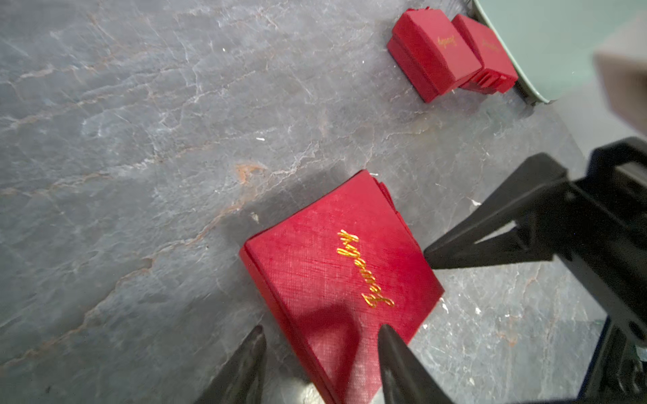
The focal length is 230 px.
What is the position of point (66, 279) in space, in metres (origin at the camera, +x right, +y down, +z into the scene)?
(-0.109, 0.030, 0.097)

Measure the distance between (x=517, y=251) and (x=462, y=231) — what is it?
0.145 ft

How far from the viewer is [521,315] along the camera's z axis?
0.701ft

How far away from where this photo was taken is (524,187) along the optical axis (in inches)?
4.61

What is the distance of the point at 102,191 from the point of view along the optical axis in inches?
4.38

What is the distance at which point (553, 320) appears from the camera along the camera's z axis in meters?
0.233

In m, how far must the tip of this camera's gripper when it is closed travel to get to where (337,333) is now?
0.010

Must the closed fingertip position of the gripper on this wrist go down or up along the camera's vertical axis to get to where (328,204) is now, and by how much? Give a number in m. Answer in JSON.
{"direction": "up", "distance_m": 0.050}

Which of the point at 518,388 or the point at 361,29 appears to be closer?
the point at 518,388

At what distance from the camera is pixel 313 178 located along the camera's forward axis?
0.165 metres

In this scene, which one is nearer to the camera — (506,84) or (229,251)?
(229,251)

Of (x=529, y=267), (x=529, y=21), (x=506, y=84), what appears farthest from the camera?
(x=529, y=21)

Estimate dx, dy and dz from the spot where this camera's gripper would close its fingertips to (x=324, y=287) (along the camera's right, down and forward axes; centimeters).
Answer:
(0.1, -1.4, 1.0)

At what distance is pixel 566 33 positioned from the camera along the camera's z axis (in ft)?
1.069

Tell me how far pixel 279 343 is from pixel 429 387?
0.084 m

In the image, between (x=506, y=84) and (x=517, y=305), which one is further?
(x=506, y=84)

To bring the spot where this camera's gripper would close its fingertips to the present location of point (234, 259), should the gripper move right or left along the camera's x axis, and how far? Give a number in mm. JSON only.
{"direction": "left", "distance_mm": 49}

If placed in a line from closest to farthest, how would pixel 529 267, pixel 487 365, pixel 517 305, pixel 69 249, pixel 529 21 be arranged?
pixel 69 249 → pixel 487 365 → pixel 517 305 → pixel 529 267 → pixel 529 21

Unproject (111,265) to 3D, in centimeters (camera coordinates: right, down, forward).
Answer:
(-9.7, 2.7, 10.4)

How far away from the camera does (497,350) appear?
0.187 m

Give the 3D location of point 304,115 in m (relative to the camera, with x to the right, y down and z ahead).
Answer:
(-0.014, -0.065, 0.179)

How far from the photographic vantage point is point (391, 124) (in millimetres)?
222

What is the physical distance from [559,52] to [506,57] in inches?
4.01

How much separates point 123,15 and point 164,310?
6.76 inches

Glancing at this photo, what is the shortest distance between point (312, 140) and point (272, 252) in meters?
0.101

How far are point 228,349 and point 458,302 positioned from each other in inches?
6.91

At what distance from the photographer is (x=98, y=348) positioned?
9.4 centimetres
